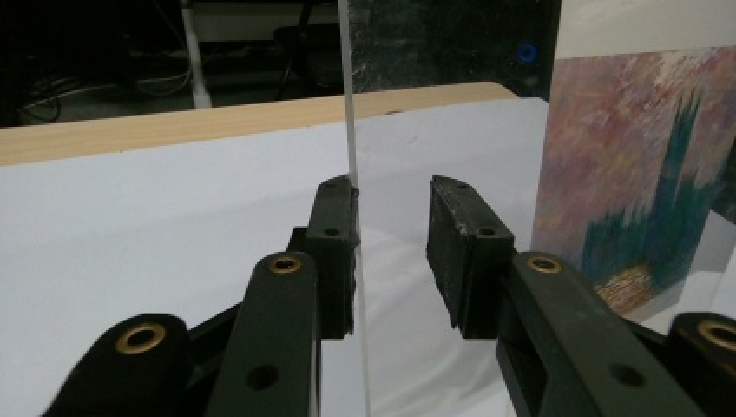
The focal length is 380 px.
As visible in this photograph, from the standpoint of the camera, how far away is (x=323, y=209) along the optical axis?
93 mm

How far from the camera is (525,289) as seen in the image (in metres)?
0.067

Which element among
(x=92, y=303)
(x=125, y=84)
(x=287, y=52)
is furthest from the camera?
(x=125, y=84)

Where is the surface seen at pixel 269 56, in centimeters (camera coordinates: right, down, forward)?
(-47.9, -74.2, 183.0)

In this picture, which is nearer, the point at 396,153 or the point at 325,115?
the point at 396,153

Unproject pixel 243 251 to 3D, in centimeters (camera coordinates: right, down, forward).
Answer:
(-10.3, 3.5, 31.2)

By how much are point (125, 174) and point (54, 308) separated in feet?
0.470

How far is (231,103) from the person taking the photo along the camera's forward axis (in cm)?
150.6

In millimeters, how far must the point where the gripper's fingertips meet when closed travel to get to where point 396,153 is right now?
19

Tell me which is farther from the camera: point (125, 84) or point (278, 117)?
point (125, 84)

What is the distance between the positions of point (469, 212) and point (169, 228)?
0.298m

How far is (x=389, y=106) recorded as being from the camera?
0.108 meters

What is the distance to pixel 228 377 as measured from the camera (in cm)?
4.9

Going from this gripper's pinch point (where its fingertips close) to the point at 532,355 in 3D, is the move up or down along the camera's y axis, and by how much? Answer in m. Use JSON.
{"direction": "down", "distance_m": 0.026}

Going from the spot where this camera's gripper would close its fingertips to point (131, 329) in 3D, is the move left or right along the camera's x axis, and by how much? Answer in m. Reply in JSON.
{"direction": "left", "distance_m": 0.047}

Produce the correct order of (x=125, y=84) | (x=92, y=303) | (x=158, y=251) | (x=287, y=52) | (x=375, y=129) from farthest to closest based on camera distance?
(x=125, y=84) > (x=287, y=52) > (x=158, y=251) > (x=92, y=303) > (x=375, y=129)

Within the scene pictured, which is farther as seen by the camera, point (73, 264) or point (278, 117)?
point (278, 117)

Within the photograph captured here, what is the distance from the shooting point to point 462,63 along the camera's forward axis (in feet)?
0.362

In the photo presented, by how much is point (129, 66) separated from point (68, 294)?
4.879 feet

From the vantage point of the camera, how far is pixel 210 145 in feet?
1.335

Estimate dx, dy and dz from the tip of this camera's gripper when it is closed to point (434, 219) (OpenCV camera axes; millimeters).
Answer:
(9, 1, -2)

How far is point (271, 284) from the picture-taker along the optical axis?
68 millimetres

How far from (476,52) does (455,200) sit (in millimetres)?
46

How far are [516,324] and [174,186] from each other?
353mm

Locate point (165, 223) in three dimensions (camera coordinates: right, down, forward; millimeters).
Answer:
(-173, 12, 321)

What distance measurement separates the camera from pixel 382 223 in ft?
0.383
